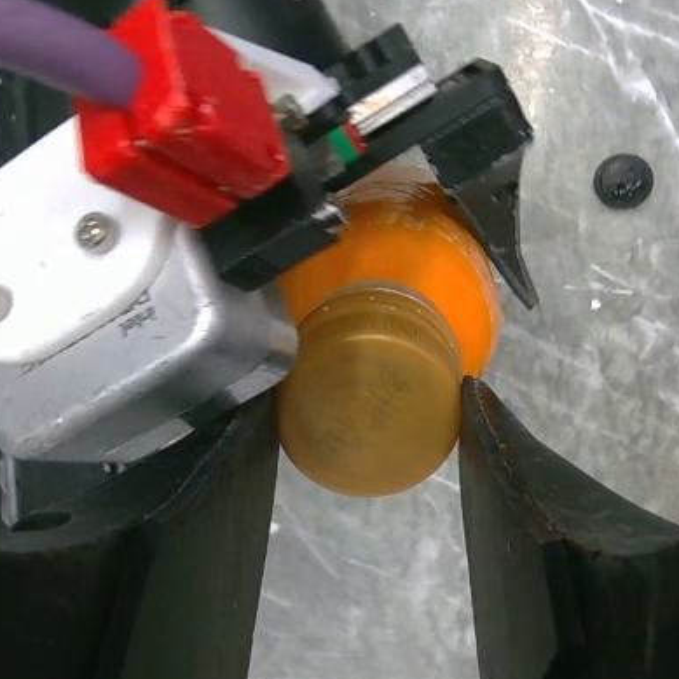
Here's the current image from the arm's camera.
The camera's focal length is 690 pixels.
If a push sent the smaller black cap at (625, 175) sliding away from the orange bottle at (397, 309), which direction would it head from the camera's viewpoint, right or left?
Options: right | left
right
If a waterline drawn on the image rose steadily from its bottom edge, which of the orange-gold cap at (369, 400) or the smaller black cap at (625, 175) would it reach first?
Options: the orange-gold cap | the smaller black cap
the orange-gold cap
If the picture loses rows of pixels from its top, does the orange-gold cap at (369, 400) outlast the smaller black cap at (625, 175)?
Options: yes | no
yes
Which edge of the image, right or left, should be trimmed inward to remove the orange-gold cap at (369, 400) while keeping the smaller black cap at (625, 175)?
Options: left | right
left
Rebuilding this photo as paper cutout layers, should the orange-gold cap at (369, 400) be placed behind the smaller black cap at (625, 175)?
Options: no | yes
no
Would an on-camera flash light the orange-gold cap at (369, 400) less strongly than the smaller black cap at (625, 175)?
Options: no | yes
no
